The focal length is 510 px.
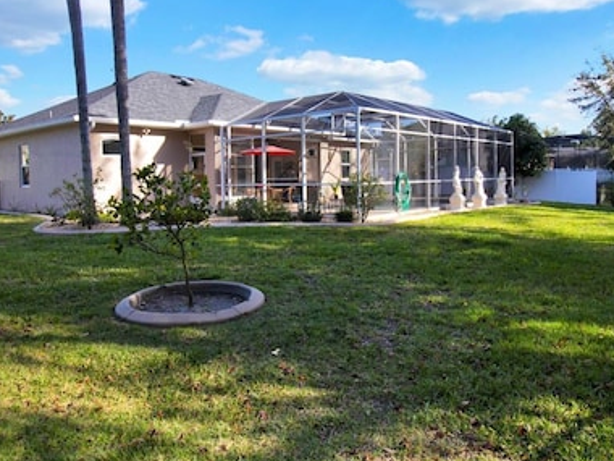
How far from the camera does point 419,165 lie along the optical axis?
15316 mm

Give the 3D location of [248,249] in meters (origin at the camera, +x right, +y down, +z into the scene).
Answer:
(-0.95, 0.30, 8.18)

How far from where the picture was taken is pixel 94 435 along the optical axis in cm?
287

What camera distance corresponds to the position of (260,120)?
14591mm

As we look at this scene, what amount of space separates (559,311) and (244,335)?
121 inches

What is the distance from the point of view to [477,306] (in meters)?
5.22

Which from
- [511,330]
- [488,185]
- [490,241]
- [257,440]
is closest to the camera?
[257,440]

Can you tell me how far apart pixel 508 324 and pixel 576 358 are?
2.61ft

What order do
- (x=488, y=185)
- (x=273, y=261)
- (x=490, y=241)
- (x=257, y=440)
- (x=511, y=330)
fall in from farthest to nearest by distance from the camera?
(x=488, y=185) > (x=490, y=241) > (x=273, y=261) > (x=511, y=330) > (x=257, y=440)

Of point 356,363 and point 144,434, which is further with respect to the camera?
point 356,363

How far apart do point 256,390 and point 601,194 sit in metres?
23.9

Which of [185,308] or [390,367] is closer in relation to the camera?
[390,367]

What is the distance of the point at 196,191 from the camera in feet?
16.1

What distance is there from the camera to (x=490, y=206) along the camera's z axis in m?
17.8

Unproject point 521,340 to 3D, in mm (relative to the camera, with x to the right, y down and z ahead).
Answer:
(1758, 891, 4280)

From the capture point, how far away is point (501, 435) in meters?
2.90

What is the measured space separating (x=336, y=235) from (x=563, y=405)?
665 centimetres

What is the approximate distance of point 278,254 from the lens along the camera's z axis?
7785 mm

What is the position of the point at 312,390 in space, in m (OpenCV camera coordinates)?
(0.04, 1.04, 3.42)

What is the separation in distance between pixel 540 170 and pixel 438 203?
929 cm

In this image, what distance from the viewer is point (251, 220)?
497 inches

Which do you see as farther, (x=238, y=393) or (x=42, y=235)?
(x=42, y=235)

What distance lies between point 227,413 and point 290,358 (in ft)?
2.86
